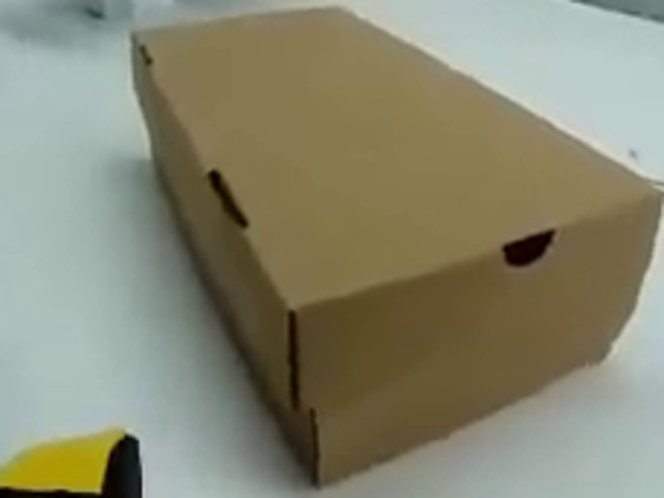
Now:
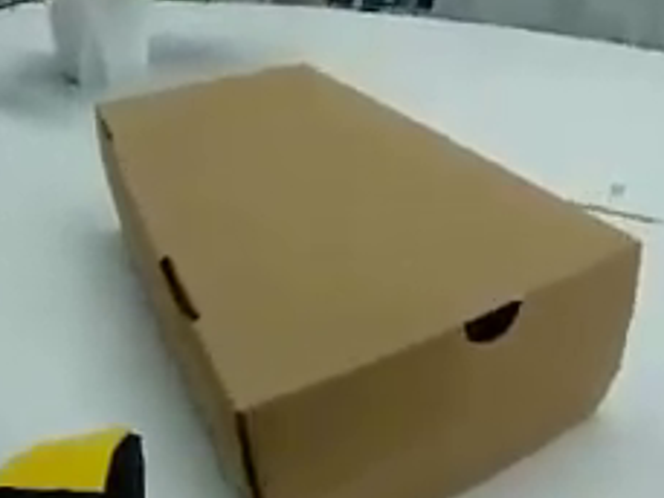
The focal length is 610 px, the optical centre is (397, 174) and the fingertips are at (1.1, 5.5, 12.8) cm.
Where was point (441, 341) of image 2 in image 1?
[482, 261]
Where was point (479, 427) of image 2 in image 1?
[503, 353]
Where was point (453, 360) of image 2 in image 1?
[491, 280]
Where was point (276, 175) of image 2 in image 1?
[320, 103]
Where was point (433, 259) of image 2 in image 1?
[472, 188]
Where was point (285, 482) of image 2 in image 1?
[317, 390]
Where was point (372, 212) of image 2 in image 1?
[414, 143]
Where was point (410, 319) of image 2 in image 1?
[453, 238]
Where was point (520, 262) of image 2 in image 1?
[550, 199]
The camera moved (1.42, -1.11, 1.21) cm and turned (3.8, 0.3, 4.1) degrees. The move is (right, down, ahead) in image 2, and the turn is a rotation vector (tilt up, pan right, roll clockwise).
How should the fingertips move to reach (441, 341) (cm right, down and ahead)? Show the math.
In image 1: (482, 261)
Lens distortion: small
Corrected for the turn = (482, 261) rotated by (-3.8, -0.3, -4.1) degrees = (487, 296)
Disparity in x = 487 − 441 = 46 px
Pixels from centre = 487 − 397 = 90 px
Depth = (focal length × move right − pixels from centre × move ahead) ÷ disparity = (610 × 1.42 − 90 × 1.21) ÷ 46 = (866.2 − 108.9) ÷ 46 = 757.3 ÷ 46 = 16.5 cm
Right of the camera ≈ 1.2 cm
Down from the camera ≈ 4.7 cm
From the fingertips = (right, down, depth) − fingertips = (1.2, 4.7, 16.5) − (1.1, 5.5, 12.8) = (0.1, -0.8, 3.7) cm
If I closed now, would that point be between the fingertips? no
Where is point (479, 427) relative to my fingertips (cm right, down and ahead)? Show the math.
In image 1: (503, 353)
Lens distortion: too large to triangulate
Estimated depth ≈ 19.8 cm
Right of the camera ≈ 2.9 cm
Down from the camera ≈ 8.8 cm
From the fingertips = (right, down, depth) − fingertips = (2.9, 8.8, 19.8) − (1.1, 5.5, 12.8) = (1.8, 3.3, 7.0) cm
If I closed now, would that point be between the fingertips? no
